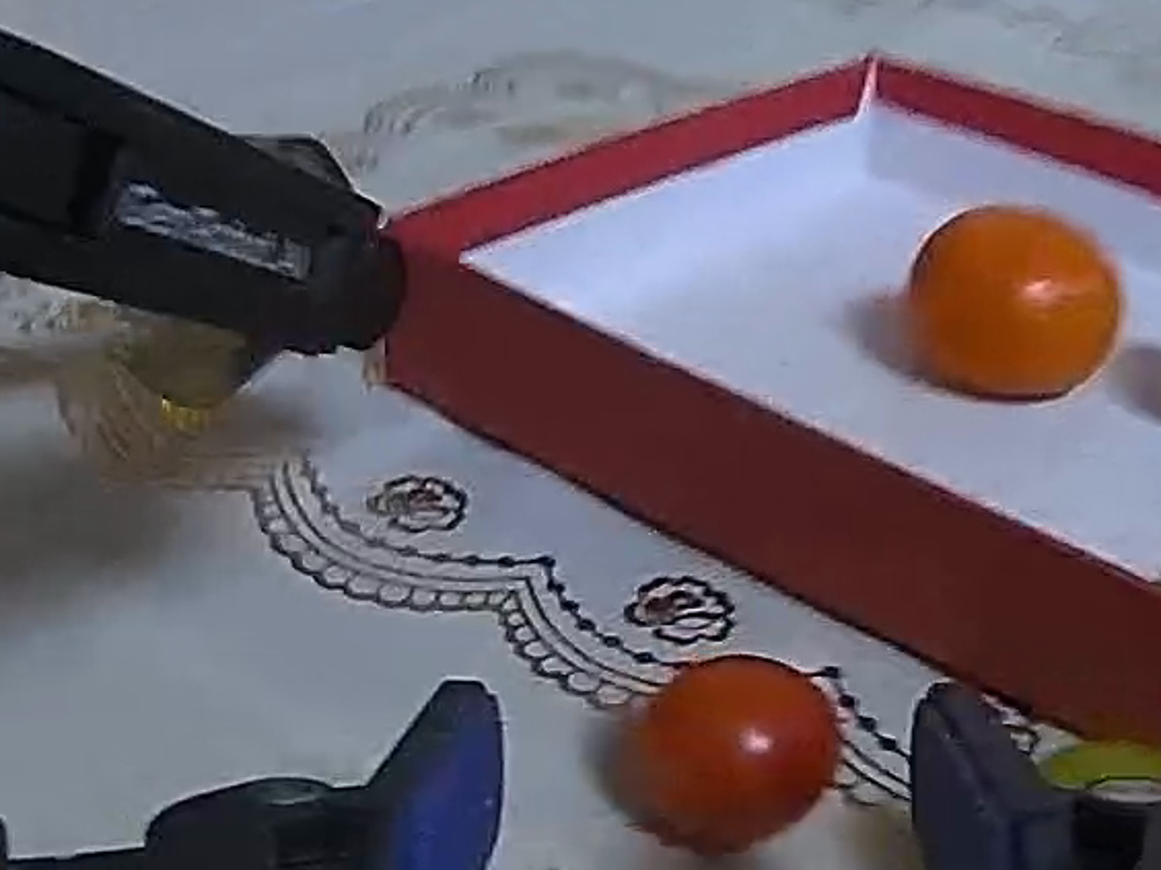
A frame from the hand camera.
Question: Tell me how wide the red cherry tomato is. (Unit: cm) Digits only.
Answer: 3.1

Question: Tell me how far into the scene the red cherry tomato sits, measured from the camera. (Unit: cm) Digits only.
Answer: 19.6

